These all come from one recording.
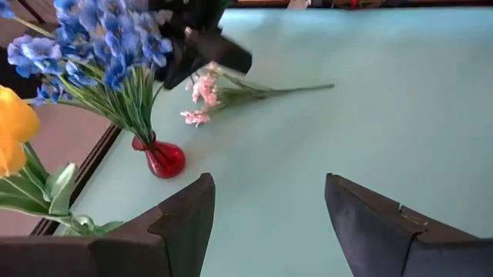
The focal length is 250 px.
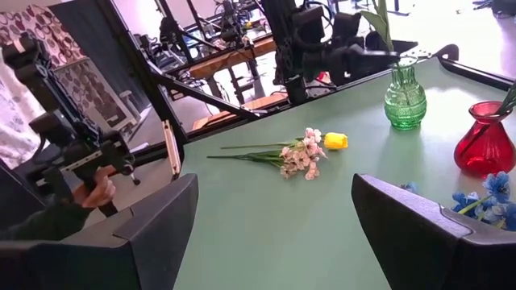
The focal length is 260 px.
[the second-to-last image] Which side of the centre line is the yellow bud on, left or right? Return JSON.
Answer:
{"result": "left"}
